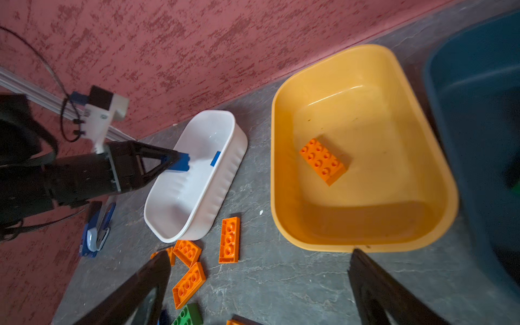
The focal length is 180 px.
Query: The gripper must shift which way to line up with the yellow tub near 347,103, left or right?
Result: Right.
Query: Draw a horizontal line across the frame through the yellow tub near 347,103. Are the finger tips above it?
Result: No.
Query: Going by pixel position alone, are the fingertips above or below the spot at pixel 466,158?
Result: Below.
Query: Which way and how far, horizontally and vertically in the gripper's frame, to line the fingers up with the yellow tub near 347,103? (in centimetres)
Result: 14.9 cm to the right, then 2.9 cm up.
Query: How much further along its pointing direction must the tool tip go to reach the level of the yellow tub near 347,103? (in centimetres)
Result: 23.5 cm.
